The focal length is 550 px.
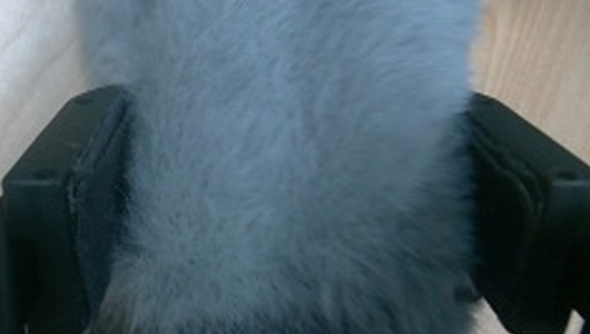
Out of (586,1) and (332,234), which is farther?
(586,1)

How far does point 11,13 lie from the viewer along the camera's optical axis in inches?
5.97

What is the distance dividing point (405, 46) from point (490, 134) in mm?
21

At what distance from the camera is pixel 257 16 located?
0.327 feet

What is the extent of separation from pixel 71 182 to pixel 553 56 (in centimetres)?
19.3

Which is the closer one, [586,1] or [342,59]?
[342,59]

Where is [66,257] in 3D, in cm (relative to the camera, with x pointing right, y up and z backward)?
(-3.2, -1.3, -7.5)

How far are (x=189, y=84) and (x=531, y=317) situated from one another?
0.217 feet

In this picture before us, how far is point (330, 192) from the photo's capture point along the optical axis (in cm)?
9.3

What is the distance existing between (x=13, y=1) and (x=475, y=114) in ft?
0.44

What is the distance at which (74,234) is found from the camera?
7.4cm

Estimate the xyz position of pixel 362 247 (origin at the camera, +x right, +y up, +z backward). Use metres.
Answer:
(0.011, -0.013, -0.092)

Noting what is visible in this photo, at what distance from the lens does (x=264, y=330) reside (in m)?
0.09

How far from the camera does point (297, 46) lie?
99 millimetres

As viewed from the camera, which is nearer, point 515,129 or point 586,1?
point 515,129

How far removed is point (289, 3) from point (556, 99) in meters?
0.14

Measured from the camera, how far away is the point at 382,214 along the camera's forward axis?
0.306ft

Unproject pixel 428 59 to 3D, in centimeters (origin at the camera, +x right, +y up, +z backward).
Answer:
(2.4, 1.9, -9.9)

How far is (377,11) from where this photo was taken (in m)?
0.10

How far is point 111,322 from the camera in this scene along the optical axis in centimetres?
8.8
